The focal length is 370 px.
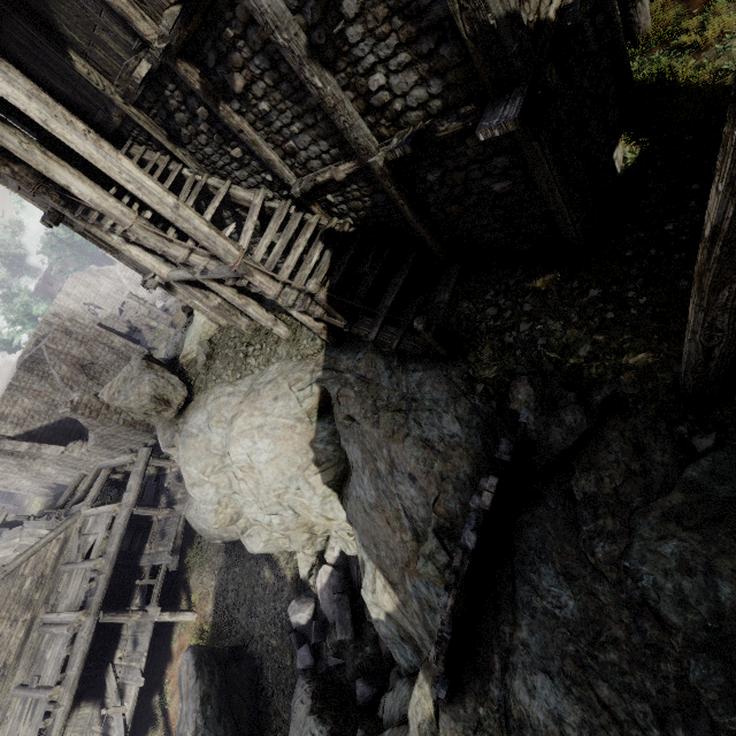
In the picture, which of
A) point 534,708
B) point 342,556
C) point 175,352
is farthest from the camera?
point 175,352

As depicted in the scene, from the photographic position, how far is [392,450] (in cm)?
705

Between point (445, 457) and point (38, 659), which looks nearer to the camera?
point (445, 457)

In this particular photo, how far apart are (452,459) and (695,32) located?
8895 mm

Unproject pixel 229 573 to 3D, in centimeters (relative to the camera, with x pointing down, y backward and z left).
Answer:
(933, -1673, 630)

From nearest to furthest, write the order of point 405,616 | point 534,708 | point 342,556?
point 534,708 < point 405,616 < point 342,556

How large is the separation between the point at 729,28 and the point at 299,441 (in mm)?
11750

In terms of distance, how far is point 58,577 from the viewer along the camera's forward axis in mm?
15875

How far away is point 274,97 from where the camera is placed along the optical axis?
601cm

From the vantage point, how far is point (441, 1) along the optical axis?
3.89m

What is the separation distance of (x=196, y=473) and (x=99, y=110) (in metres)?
10.3

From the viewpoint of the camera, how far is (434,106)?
16.2ft

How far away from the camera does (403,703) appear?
677 cm

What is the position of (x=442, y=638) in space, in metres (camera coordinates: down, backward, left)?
(3.41, -4.63, -0.93)

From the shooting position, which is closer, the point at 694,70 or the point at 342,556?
the point at 694,70

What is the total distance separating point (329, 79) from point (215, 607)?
64.5ft

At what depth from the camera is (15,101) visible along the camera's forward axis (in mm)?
5082

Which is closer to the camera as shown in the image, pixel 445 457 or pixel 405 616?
pixel 445 457

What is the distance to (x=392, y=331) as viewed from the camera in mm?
7555

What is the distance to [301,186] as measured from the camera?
736 centimetres

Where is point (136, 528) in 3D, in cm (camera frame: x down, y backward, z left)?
(815, -1870, 1178)

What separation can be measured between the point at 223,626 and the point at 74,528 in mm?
8323

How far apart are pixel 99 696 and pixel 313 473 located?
15.7 metres
